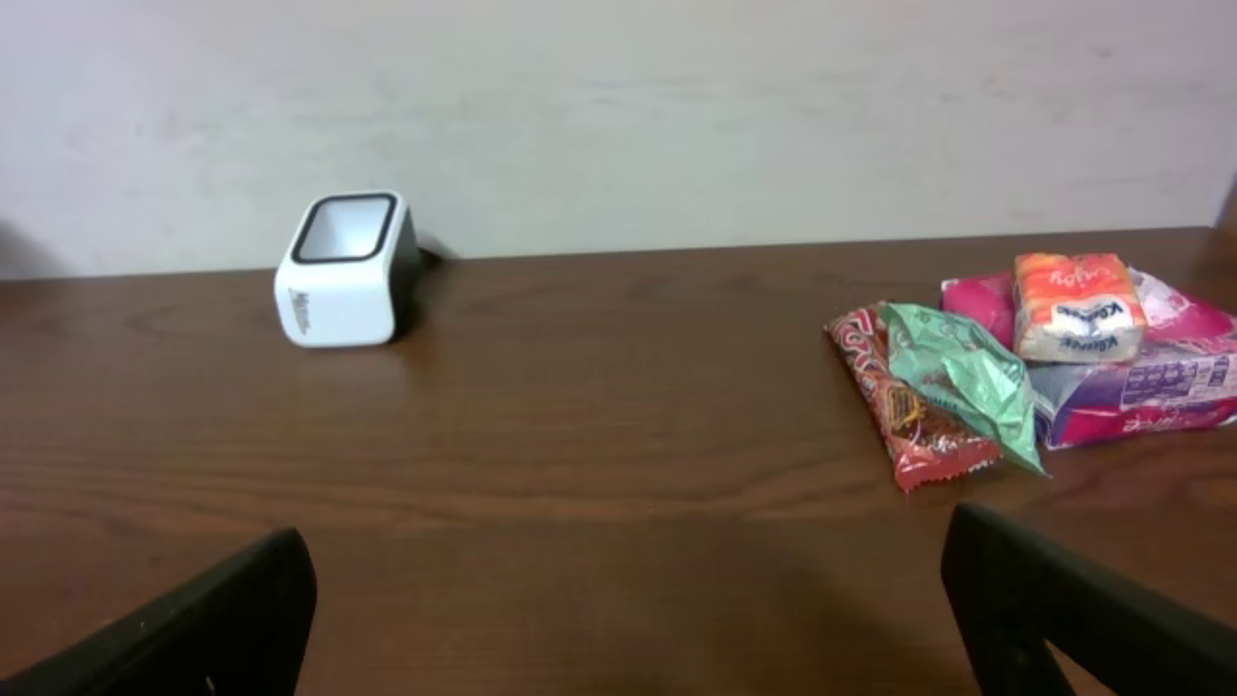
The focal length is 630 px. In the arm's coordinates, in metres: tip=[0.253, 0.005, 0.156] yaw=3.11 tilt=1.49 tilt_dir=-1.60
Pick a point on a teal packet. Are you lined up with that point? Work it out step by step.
Teal packet: at (951, 360)
Going straight down, the gripper lands: below the image
Offset right in the image ≈ 0.180 m
Offset up in the image ≈ 0.235 m
Image right, in the arm's axes = (cos(yaw), sin(yaw)) = (cos(3.11), sin(3.11)) = (-1.000, 0.032)
Image up, in the arm's axes = (-sin(yaw), cos(yaw)) = (-0.032, -1.000)
Move = offset right · image right + offset up · image up = 0.180 · (-1.000, 0.032) + 0.235 · (-0.032, -1.000) = (-0.188, -0.229) m
Target = tip + move = (0.253, 0.005) + (-0.188, -0.229) = (0.065, -0.224) m
Length of the move = √((-0.188)² + (-0.229)²) = 0.296 m
Lined up (within 0.02 m)? 0.296 ≥ 0.02, so no
